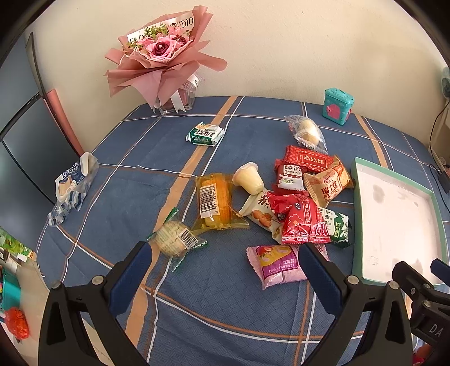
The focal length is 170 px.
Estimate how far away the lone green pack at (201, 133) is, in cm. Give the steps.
True span ≈ 7.1 cm
Opposite edges: (189, 131), (221, 138)
Apparent span = √((221 − 189)² + (138 − 131)²) = 33 px
Distance = focal length × true span ÷ apparent span = 170 × 7.1 ÷ 33 = 36.6 cm
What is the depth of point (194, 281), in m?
0.202
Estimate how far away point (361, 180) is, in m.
0.259
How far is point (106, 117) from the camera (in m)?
0.787
